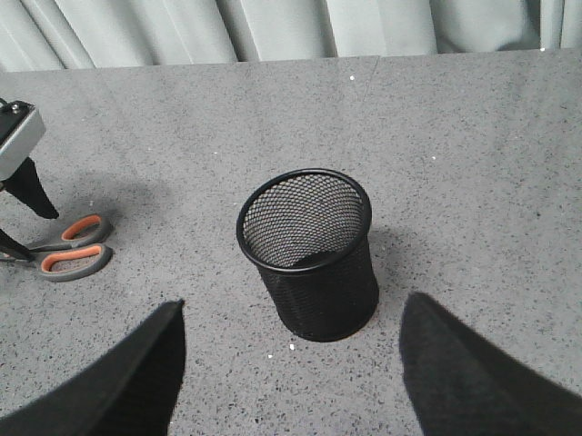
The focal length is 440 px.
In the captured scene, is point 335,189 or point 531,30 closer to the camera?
point 335,189

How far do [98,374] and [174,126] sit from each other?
53.5 centimetres

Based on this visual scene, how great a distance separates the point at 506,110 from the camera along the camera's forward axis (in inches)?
18.02

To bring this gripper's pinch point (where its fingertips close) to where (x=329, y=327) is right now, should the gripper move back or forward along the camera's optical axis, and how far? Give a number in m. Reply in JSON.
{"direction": "forward", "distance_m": 0.197}

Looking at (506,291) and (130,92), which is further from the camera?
(130,92)

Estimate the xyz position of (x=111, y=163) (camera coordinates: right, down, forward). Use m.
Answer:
(-0.227, -0.055, 0.554)

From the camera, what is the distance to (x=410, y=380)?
107 millimetres

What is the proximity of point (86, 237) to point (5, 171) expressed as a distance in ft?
0.390

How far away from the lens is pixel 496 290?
0.326 meters

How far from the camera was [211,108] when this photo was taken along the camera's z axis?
591 millimetres

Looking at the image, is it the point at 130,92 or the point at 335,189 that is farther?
the point at 130,92

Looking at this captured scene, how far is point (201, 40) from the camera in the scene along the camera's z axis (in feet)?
2.141

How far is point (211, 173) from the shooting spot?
1.629 feet

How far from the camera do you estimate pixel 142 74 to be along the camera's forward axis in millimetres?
708

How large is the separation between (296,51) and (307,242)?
1.175ft

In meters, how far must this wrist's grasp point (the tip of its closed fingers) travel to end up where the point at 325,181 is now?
0.208

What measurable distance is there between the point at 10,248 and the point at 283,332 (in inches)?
11.34

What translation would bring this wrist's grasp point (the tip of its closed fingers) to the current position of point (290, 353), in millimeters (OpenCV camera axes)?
(-4, 75, 210)

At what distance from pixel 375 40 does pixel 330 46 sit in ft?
0.237

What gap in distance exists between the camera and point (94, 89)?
707mm

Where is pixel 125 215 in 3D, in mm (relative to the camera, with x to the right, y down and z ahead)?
(-180, 8, 479)

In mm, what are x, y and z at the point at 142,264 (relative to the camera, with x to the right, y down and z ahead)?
(-144, 54, 424)

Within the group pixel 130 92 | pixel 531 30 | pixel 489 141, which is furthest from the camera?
pixel 130 92

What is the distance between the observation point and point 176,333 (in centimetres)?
10.1

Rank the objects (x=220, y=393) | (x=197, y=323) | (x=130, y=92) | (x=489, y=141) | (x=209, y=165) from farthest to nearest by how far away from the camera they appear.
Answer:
(x=130, y=92) → (x=209, y=165) → (x=489, y=141) → (x=197, y=323) → (x=220, y=393)

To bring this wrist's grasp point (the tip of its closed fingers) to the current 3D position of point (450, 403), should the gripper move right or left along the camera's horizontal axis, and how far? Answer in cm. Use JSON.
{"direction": "right", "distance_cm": 2.9}

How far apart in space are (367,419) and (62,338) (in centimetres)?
26.5
